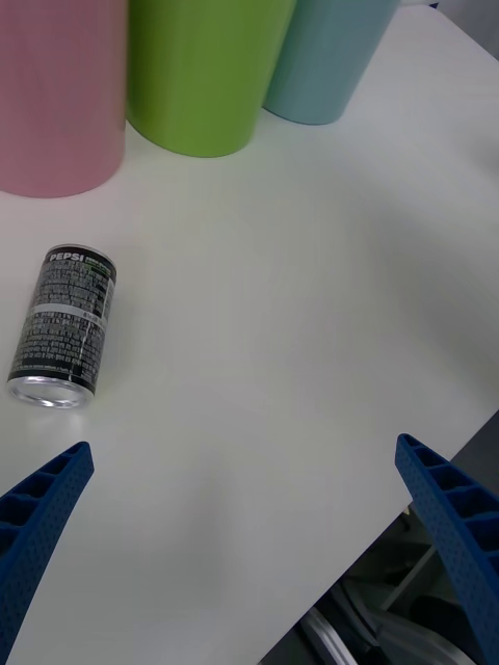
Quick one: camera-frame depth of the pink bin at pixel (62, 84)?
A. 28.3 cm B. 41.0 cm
A. 28.3 cm
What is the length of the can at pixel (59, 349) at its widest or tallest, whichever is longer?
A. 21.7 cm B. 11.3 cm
B. 11.3 cm
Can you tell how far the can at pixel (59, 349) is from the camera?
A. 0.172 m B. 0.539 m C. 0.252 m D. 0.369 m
C. 0.252 m
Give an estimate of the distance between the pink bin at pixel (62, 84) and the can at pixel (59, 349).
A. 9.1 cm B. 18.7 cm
B. 18.7 cm
